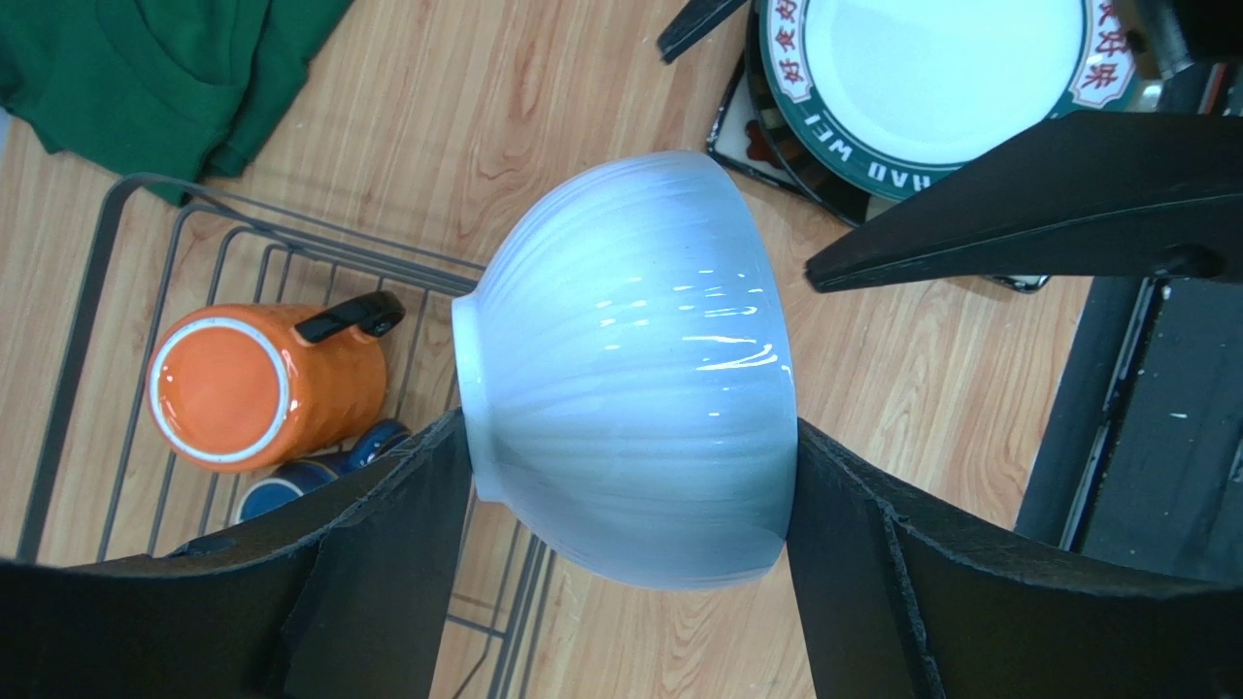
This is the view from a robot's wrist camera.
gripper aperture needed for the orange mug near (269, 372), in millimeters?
Roughly 78 millimeters.
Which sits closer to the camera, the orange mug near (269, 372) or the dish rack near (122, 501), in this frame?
Looks like the orange mug.
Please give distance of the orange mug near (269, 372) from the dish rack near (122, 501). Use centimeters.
About 23.2 centimeters.
